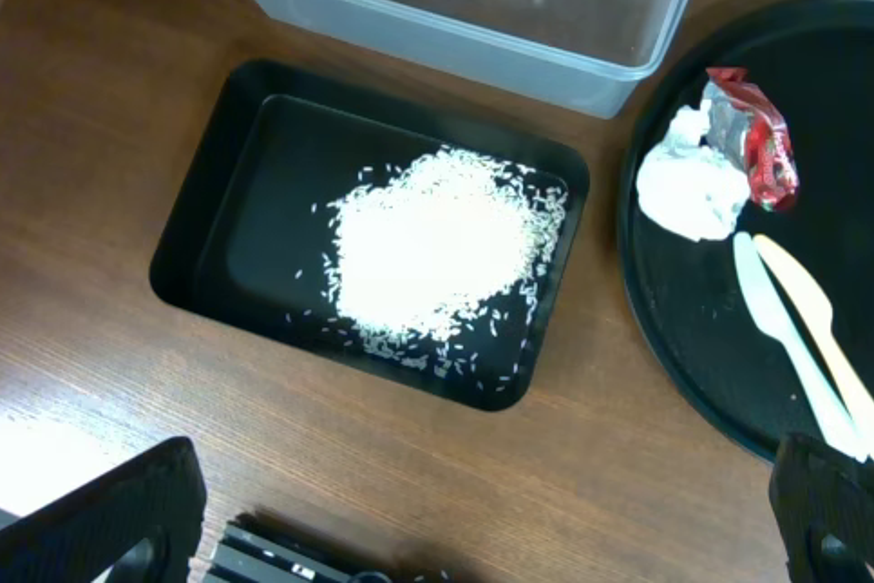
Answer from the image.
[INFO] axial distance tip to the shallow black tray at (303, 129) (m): 0.376
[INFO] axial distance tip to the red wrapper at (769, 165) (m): 0.314
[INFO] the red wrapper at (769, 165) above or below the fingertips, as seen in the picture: above
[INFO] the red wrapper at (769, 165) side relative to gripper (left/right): right
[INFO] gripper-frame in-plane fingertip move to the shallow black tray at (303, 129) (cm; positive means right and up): (-14.5, -3.8)
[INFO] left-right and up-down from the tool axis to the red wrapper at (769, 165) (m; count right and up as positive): (0.189, -0.047)
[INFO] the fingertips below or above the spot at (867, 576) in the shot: above
